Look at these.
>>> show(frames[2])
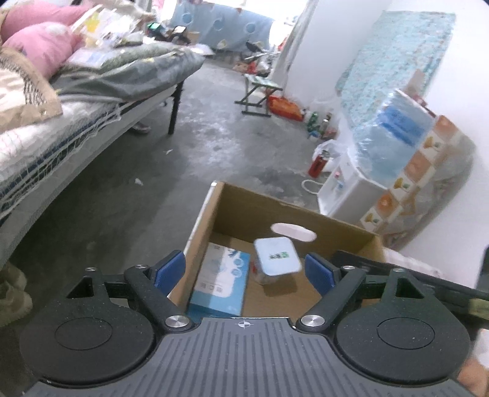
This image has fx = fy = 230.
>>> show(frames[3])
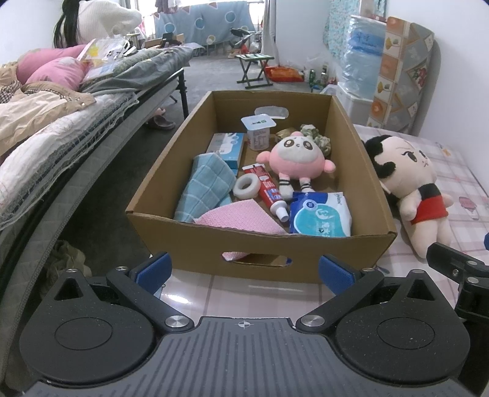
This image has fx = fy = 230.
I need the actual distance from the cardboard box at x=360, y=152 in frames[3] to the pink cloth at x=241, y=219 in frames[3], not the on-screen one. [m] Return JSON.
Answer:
{"estimate_m": 0.19}
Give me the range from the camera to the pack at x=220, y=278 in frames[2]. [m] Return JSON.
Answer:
{"estimate_m": 0.31}
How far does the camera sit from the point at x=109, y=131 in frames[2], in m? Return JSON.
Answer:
{"estimate_m": 0.65}
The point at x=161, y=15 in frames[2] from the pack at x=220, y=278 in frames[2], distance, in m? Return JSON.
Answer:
{"estimate_m": 3.91}
